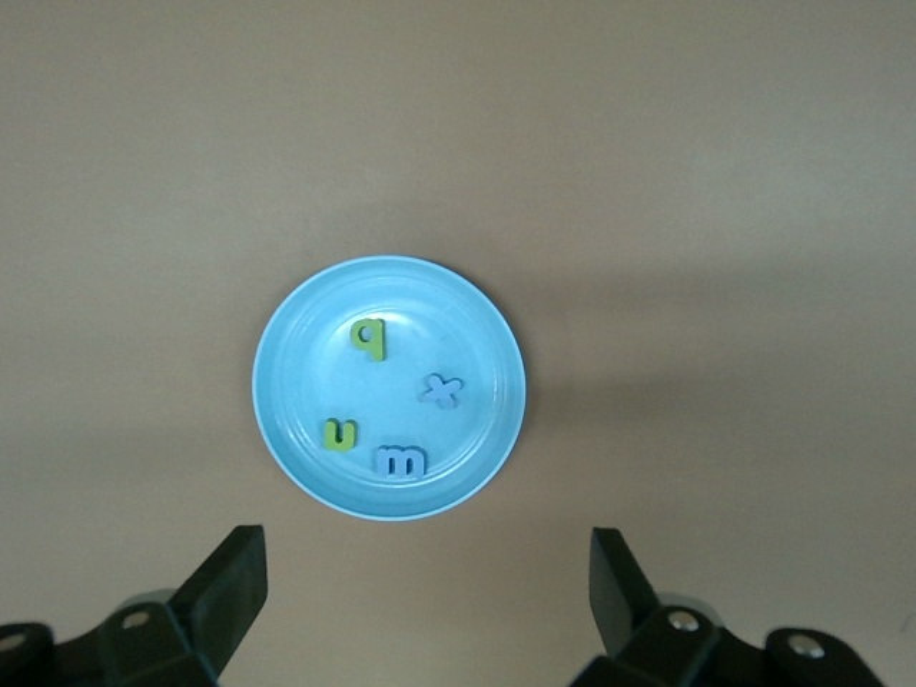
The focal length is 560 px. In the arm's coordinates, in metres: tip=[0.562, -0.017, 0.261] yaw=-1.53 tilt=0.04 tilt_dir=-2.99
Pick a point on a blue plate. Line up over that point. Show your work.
Blue plate: pixel (390, 379)
Going straight down, the gripper lands at: (447, 387)
Error right in the image ≈ -0.045 m
Error up in the image ≈ 0.006 m
Image right, in the arm's axes = (cos(yaw), sin(yaw)) = (cos(-1.53), sin(-1.53)) = (0.041, -0.999)
Image up, in the arm's axes = (-sin(yaw), cos(yaw)) = (0.999, 0.041)
Move = error right × image right + error up × image up = -0.045 × (0.041, -0.999) + 0.006 × (0.999, 0.041) = (0.004, 0.045) m
New position = tip + move = (0.562, -0.017) + (0.004, 0.045) = (0.566, 0.028) m
Length of the move = √(0.004² + 0.045²) = 0.045 m
Lined up before the move (within 0.02 m)? 0.045 ≥ 0.02, so no
